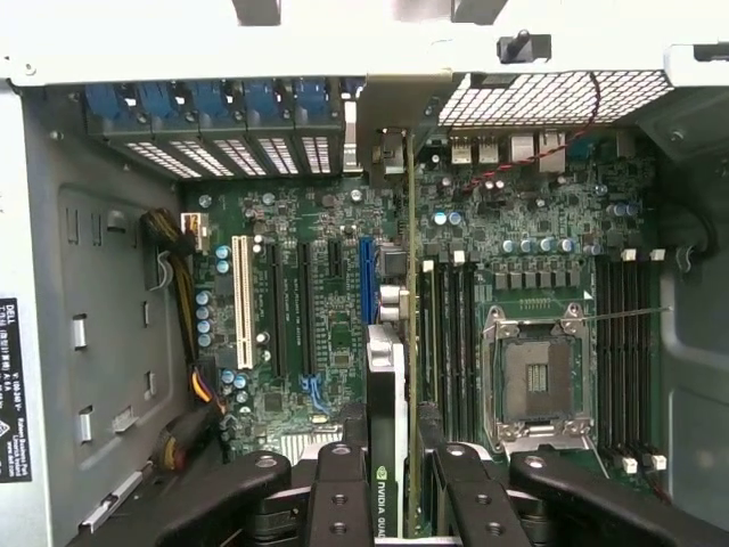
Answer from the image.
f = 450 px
- How much distance lies between the gpu at (x=387, y=377) and the spot at (x=215, y=377), point to point? Reply in plain English.
- I get 19.7 cm.
- Is the gap between the camera and the spot at (x=66, y=414) smaller than 30 cm? (Y/N)
- Y
- What's the depth to the CPU socket at (x=534, y=377)? Reply in plain English.
- The CPU socket at (x=534, y=377) sits about 31.0 cm away.
- For the spot at (x=459, y=452) and the gpu at (x=387, y=377), which is farther from the camera? Reply in plain English.
- The more distant is the gpu at (x=387, y=377).
- how far is the spot at (x=694, y=104) from the CPU socket at (x=534, y=377) in real life
Reply in plain English.
- Estimated: 18.5 cm.
